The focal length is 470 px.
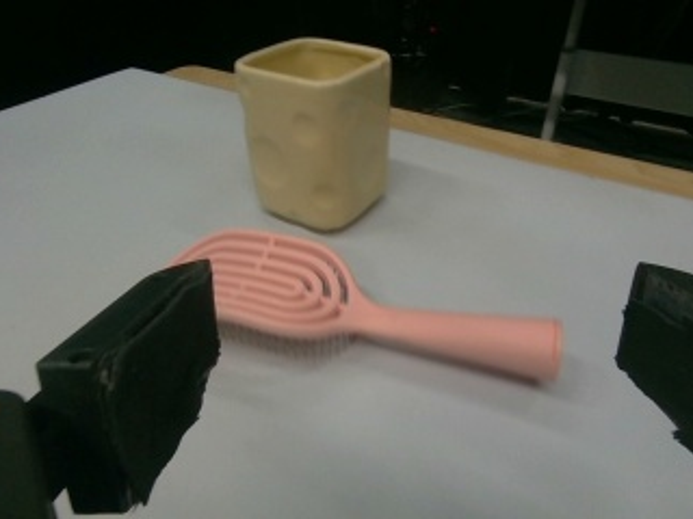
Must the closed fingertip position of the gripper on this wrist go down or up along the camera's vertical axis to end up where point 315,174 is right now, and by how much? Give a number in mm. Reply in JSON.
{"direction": "up", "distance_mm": 62}

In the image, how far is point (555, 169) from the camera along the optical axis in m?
0.41

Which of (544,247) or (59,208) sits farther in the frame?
(59,208)

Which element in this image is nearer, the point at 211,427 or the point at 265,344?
the point at 211,427

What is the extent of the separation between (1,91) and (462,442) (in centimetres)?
84.1

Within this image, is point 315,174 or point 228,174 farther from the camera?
point 228,174

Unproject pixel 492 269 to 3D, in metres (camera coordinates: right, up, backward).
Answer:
(0.097, -0.006, -0.308)

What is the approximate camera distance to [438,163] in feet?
1.39

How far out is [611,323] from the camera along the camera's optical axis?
26.6cm

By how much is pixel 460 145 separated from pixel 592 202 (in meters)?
0.14

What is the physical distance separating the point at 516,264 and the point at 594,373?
0.09 meters

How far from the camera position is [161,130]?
0.49 m

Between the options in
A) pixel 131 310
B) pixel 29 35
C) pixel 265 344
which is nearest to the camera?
pixel 131 310

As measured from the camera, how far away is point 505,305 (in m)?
0.28

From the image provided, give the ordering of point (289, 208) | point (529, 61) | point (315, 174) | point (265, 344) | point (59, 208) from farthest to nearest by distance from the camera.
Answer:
point (529, 61) > point (59, 208) > point (289, 208) > point (315, 174) > point (265, 344)

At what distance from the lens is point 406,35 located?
1750 mm

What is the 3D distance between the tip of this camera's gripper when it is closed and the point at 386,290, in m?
0.18

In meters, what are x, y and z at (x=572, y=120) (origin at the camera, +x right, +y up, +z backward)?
(0.947, 0.585, -1.916)

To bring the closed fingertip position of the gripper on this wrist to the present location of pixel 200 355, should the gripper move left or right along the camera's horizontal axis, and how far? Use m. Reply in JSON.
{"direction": "left", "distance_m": 0.040}

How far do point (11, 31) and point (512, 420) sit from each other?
0.88m

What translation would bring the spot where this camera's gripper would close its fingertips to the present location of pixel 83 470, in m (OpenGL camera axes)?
(-0.050, -0.022, 0.047)

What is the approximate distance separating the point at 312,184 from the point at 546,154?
0.932ft

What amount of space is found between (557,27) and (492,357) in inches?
63.22

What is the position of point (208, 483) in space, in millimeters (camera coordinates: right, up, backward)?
(-59, -97, -205)

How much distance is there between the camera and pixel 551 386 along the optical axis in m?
0.24

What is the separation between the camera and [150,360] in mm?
70

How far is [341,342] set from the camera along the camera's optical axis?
264mm
